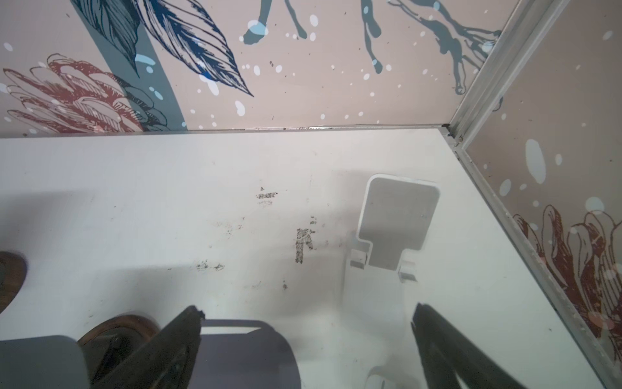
the point at <318, 206> camera distance	32 centimetres
camera-to-point at <277, 121> distance	45 centimetres
distance camera to the point at <257, 120>	44 centimetres
the point at <371, 86> distance from viewpoint	41 centimetres
Euclidean the point at <277, 121>–the point at <155, 181>	24 centimetres
the point at <155, 181> distance from viewpoint	34 centimetres
